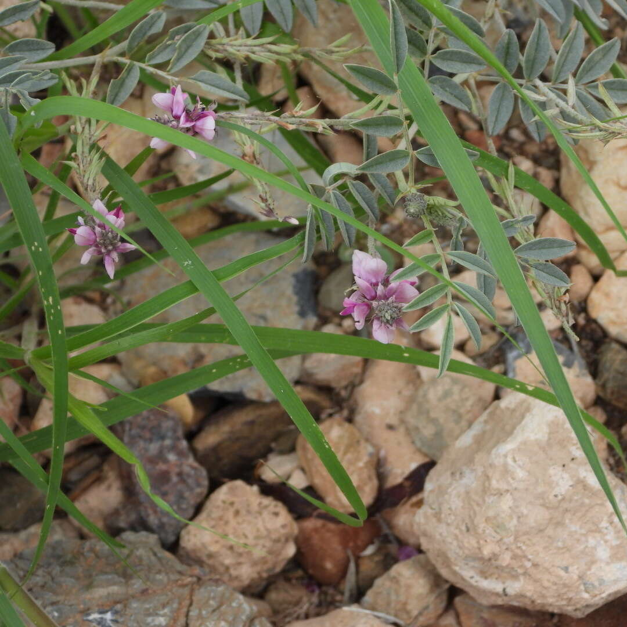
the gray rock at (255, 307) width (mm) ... 44
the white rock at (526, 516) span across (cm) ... 5
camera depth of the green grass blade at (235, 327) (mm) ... 220
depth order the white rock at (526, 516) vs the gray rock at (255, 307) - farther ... gray rock
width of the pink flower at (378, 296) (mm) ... 16
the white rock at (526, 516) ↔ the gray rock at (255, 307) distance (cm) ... 10
